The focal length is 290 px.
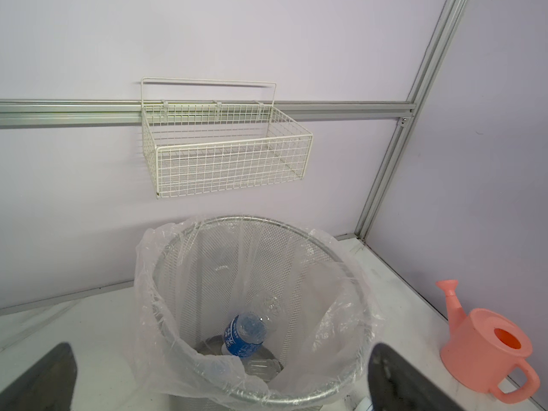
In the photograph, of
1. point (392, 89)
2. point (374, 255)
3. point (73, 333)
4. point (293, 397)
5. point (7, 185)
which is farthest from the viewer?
point (374, 255)

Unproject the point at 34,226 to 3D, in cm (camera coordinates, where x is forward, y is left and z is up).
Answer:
(48.9, 46.1, -4.0)

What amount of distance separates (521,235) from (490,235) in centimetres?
5.4

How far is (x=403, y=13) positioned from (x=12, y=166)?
2.725 feet

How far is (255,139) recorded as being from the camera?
646 mm

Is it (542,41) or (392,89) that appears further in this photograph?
(392,89)

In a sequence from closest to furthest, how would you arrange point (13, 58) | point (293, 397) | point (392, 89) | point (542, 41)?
point (293, 397) < point (13, 58) < point (542, 41) < point (392, 89)

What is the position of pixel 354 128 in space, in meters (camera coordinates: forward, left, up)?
(0.785, -0.196, 0.186)

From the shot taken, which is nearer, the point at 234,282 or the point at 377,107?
the point at 234,282

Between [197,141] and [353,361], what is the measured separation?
434mm

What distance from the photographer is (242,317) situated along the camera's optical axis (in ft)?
1.787

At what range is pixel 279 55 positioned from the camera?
571mm

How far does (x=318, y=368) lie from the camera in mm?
327

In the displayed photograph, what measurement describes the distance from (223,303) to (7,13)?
20.86 inches

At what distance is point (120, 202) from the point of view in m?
0.556

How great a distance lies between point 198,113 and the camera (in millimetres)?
527

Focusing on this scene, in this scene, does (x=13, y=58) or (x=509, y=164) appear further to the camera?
(x=509, y=164)

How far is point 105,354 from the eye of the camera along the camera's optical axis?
508 millimetres

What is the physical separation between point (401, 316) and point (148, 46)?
77.6 centimetres

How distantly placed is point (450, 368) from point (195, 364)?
616mm

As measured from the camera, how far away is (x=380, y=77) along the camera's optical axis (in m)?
0.739

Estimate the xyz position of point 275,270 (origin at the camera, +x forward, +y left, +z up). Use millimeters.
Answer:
(501, 2, -102)

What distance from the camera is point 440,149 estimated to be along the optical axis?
0.812 m
